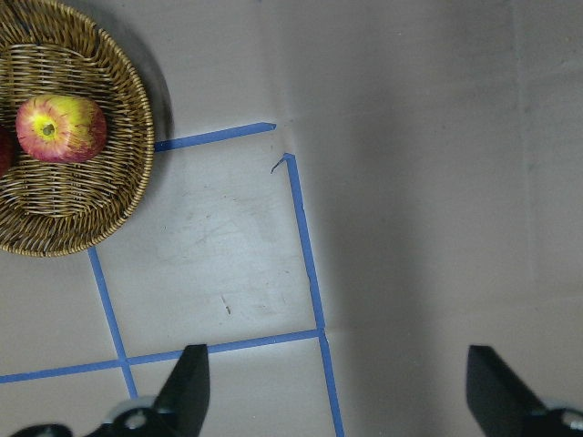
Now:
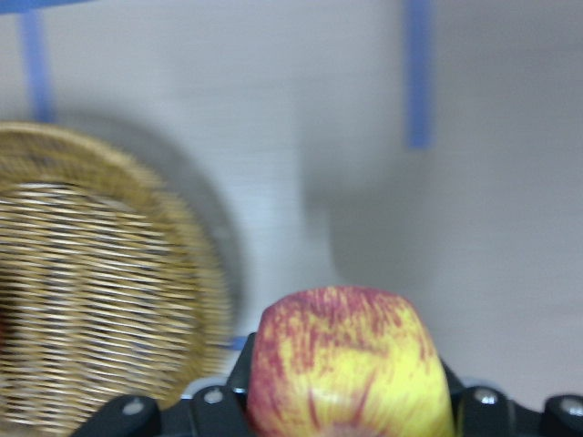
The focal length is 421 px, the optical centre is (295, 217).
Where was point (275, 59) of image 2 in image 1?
out of view
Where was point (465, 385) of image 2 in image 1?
on the gripper
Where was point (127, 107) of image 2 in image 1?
out of view
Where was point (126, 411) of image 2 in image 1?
on the gripper
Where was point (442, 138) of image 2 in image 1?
out of view
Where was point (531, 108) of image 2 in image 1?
out of view
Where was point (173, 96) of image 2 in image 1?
out of view
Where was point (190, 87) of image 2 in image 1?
out of view
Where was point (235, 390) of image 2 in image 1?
on the gripper
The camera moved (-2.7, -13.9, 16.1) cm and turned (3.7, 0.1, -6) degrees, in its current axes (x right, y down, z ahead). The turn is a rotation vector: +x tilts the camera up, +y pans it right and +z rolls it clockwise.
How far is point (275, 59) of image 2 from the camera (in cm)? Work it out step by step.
Same point in image 1: out of view, so can't triangulate
Estimated depth ≈ 25.6 cm
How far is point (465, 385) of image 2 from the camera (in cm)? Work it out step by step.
Same point in image 1: it moves with the camera, so can't triangulate
Estimated depth ≈ 11.4 cm
